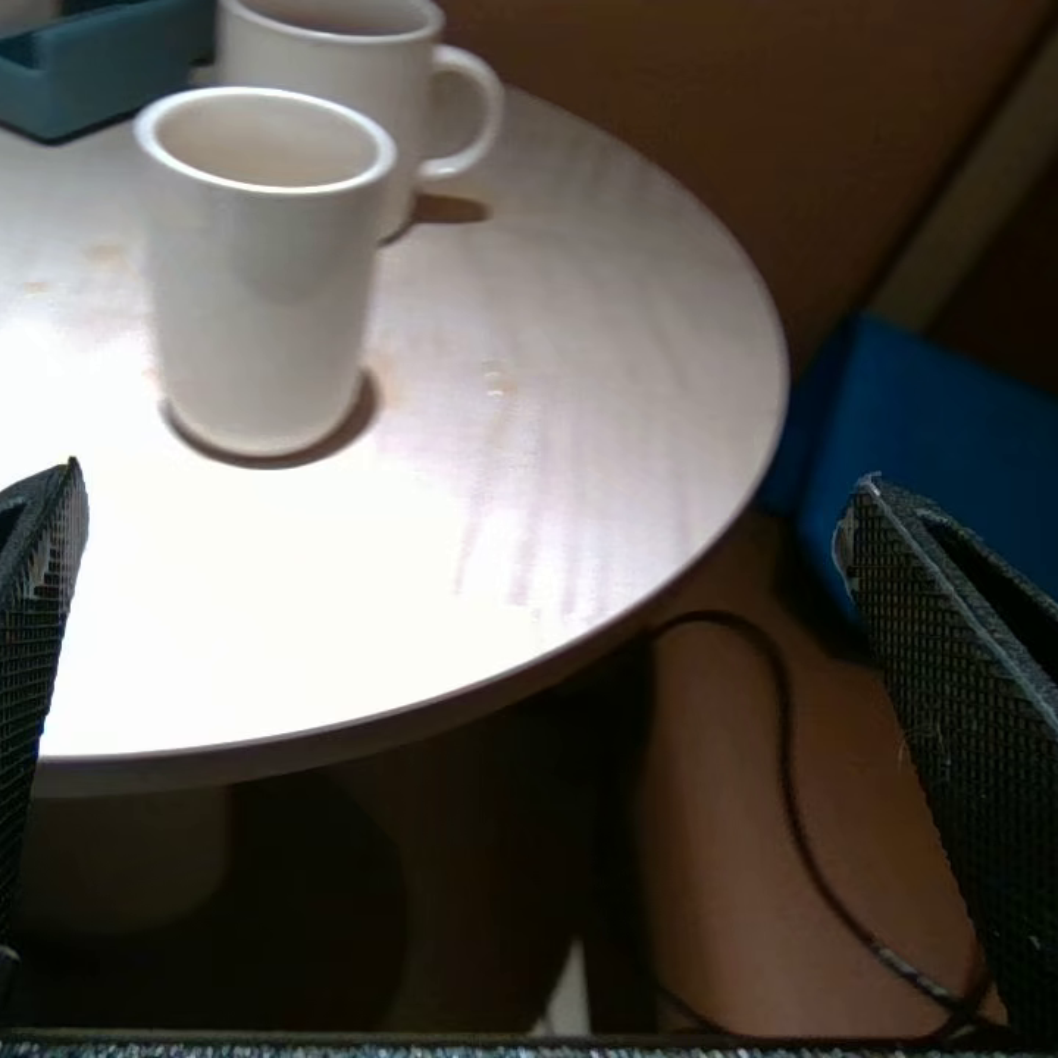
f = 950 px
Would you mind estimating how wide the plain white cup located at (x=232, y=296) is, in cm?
roughly 6.8 cm
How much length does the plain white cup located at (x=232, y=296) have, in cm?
11.5 cm, roughly.
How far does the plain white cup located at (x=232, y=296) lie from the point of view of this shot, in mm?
Depth: 269 mm.
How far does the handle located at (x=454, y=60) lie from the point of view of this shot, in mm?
It's 416 mm away.
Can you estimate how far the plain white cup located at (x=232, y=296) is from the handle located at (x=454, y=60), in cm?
Close to 21.6 cm.
